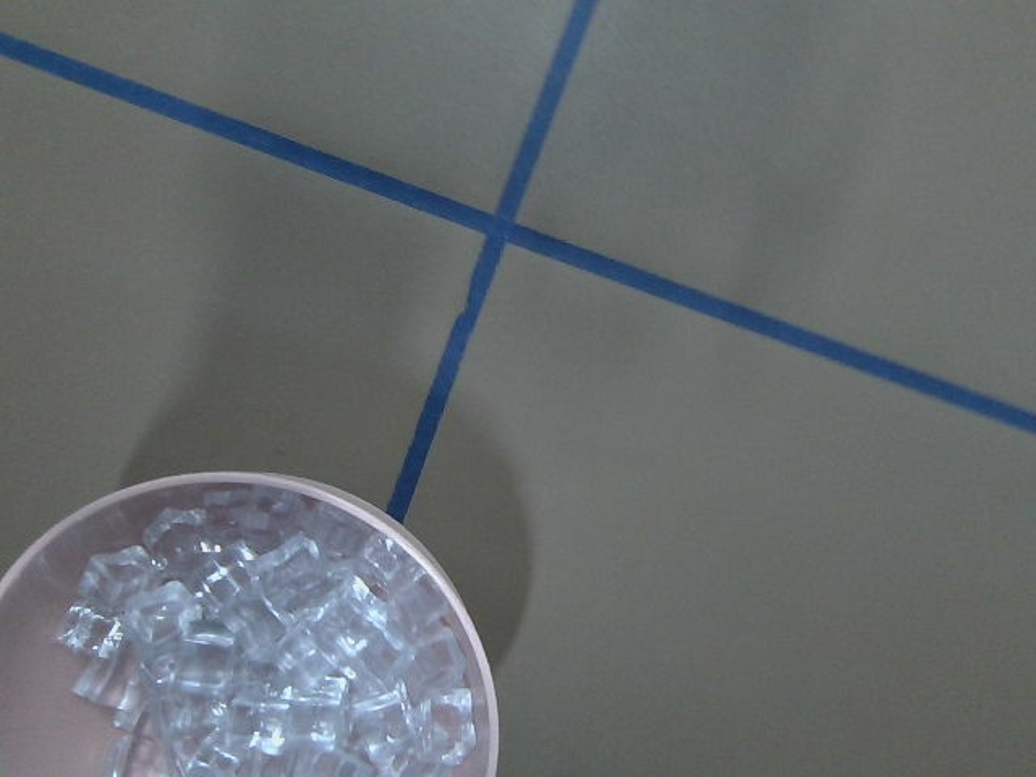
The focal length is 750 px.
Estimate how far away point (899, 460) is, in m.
0.371
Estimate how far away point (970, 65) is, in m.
0.354
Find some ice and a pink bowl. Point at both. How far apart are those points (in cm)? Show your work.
Ice: pixel (123, 573), depth: about 31.7 cm
Pink bowl: pixel (55, 732), depth: about 31.7 cm
Offset in the image plane: about 7.4 cm
Depth offset = 31.7 - 31.7 = 0.0 cm
Total distance = sqrt(offset in the image plane^2 + depth offset^2) = sqrt(7.4^2 + 0.0^2) = 7.4 cm
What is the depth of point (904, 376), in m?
0.367
